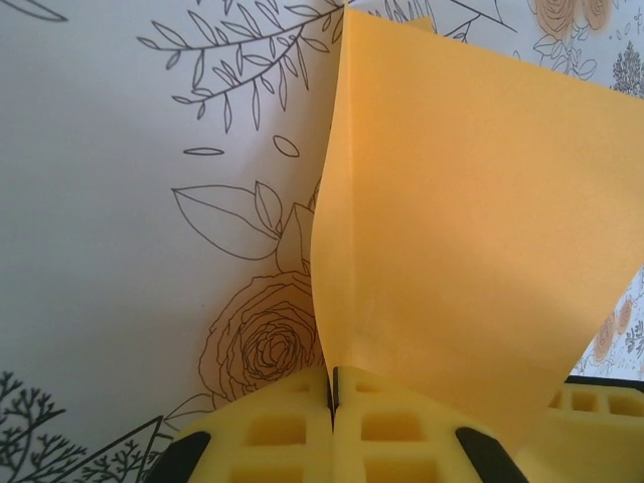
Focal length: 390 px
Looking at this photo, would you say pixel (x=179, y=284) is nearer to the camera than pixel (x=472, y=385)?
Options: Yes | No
Yes
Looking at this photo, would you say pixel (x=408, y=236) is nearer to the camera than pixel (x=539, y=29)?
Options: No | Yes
Yes
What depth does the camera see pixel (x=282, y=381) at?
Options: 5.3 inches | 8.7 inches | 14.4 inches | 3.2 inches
3.2 inches
